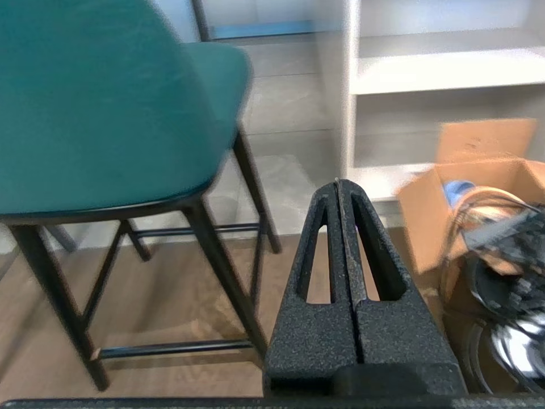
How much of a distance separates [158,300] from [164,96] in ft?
2.591

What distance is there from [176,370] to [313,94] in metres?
1.399

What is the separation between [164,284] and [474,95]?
116.2 cm

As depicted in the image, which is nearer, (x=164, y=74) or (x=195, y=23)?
(x=164, y=74)

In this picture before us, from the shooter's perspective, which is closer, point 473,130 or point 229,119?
point 229,119

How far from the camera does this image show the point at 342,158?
1038 mm

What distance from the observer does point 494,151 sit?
930 millimetres

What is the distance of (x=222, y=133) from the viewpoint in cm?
49.6

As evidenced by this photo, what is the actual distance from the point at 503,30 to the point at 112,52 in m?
1.132

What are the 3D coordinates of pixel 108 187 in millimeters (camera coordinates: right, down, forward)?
(-188, -19, 445)

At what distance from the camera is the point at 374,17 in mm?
1048

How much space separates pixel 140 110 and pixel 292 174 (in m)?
1.031

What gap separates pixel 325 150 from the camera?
4.833ft

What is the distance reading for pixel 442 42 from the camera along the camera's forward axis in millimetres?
994

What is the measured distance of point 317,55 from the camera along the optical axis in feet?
7.052

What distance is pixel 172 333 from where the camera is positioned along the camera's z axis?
967 mm

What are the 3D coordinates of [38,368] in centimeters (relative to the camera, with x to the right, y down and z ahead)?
(-56.7, 39.9, 95.2)

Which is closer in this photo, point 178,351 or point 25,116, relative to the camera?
point 25,116

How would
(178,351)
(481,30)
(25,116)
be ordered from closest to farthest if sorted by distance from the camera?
(25,116), (178,351), (481,30)

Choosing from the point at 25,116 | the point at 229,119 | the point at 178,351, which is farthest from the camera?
the point at 178,351

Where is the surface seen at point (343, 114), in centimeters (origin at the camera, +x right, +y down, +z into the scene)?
(19.0, -23.9, 96.5)

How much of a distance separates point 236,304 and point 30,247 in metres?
0.341

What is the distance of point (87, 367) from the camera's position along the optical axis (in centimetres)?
82.8
